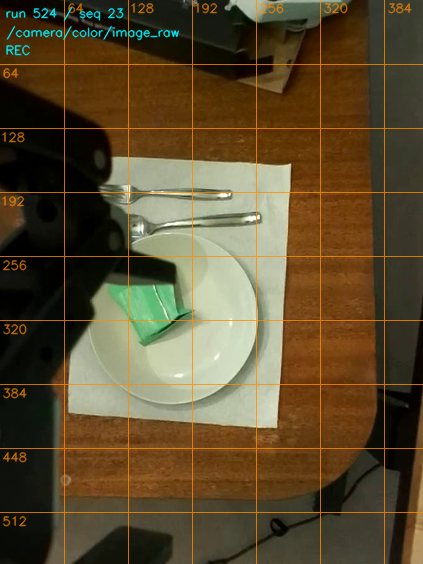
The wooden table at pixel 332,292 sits 599 millimetres from the camera.
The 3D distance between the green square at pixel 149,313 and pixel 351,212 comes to 295 millimetres.
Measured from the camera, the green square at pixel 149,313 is 577 millimetres away.
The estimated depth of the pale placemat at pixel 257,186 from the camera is 625 millimetres.
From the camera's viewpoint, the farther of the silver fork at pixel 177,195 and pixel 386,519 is pixel 386,519.
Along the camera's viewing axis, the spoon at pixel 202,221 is 617 millimetres out.
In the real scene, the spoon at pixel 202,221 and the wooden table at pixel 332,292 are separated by 195 millimetres, point to point.
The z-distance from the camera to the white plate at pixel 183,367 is 588 millimetres.
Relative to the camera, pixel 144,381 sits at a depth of 585 millimetres.
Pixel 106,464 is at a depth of 591 millimetres.
